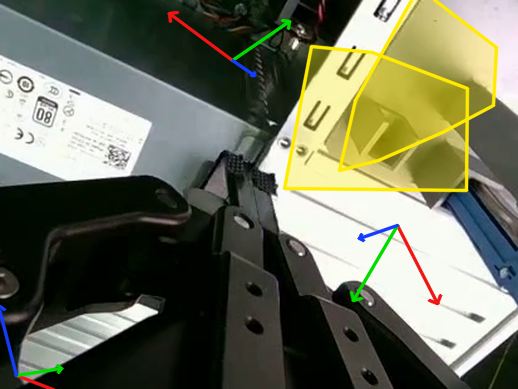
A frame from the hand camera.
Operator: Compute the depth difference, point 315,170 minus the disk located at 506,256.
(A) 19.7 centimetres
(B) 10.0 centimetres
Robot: B
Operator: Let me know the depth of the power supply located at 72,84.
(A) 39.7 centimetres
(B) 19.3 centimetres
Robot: B
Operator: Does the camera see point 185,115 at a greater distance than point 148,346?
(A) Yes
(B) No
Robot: A
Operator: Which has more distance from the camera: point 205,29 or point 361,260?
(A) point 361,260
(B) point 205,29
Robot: A
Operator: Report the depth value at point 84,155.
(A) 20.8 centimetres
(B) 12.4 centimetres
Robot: A
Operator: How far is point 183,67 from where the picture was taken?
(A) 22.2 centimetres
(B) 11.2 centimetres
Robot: A
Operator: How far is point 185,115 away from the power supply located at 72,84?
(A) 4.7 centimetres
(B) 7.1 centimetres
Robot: A
